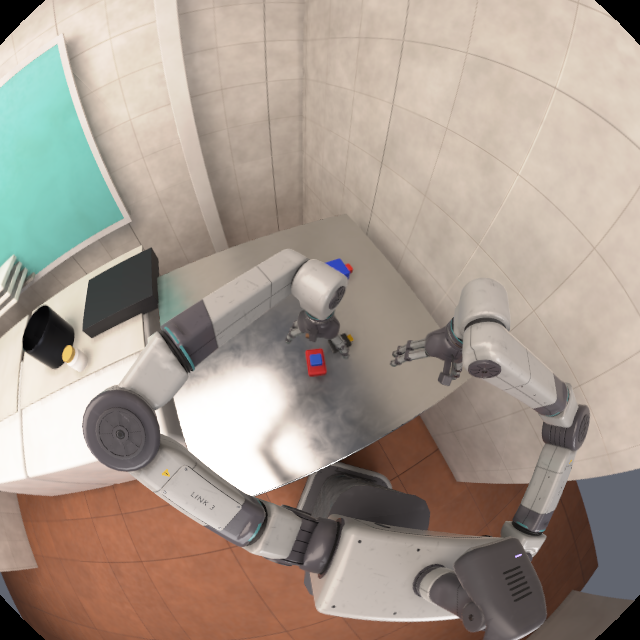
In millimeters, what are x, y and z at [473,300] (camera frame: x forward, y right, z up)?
(302, 209, 27)

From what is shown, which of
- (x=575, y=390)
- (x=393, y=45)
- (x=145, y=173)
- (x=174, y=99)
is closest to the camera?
(x=575, y=390)

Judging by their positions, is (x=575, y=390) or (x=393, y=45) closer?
(x=575, y=390)

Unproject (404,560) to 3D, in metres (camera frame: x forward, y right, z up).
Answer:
(0.260, 0.135, -0.385)

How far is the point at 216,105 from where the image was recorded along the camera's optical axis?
3.640 ft

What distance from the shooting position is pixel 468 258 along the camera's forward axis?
811 mm

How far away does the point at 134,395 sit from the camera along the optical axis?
22.7 centimetres

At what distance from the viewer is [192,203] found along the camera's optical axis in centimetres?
163.2

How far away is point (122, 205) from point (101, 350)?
3.451 feet

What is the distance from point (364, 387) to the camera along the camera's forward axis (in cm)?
80.3

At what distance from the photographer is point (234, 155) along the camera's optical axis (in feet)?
4.863

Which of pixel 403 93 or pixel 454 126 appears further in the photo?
pixel 403 93

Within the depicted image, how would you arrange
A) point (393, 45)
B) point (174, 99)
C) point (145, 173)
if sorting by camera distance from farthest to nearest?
point (145, 173) → point (174, 99) → point (393, 45)

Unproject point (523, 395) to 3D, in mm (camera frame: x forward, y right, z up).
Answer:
(295, 317, -118)

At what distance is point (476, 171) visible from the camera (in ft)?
2.004

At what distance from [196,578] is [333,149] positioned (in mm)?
2948

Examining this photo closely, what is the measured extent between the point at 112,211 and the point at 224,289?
1.682 m

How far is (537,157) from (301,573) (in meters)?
2.231

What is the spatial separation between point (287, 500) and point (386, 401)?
1.083 meters

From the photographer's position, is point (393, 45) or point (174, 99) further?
point (174, 99)

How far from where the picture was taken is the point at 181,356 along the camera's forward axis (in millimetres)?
280

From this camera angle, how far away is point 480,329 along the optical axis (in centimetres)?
27.8

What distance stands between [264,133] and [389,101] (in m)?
1.051
